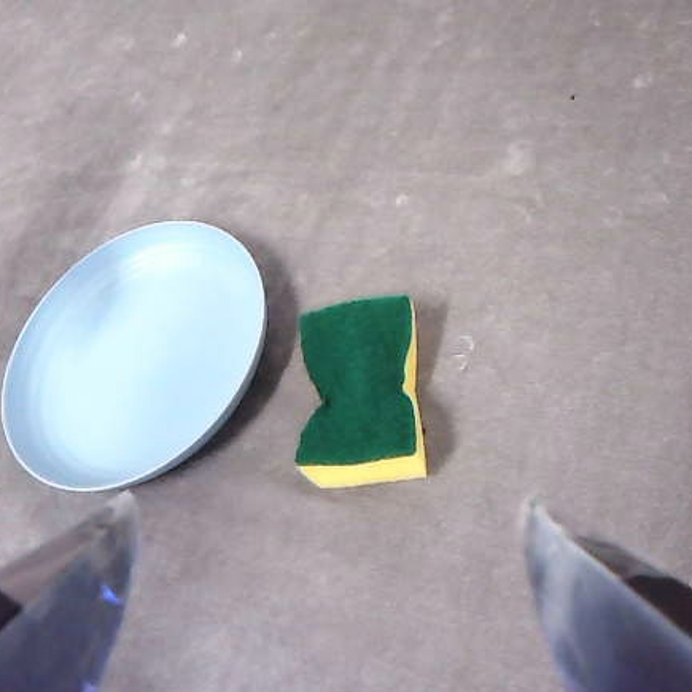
- sideways move to the plate at (134,358): left: 5 in
- the sponge at (360,438) fingertip range: 9 in
- forward distance from fingertips along the tool axis to the plate at (134,358): 14 in
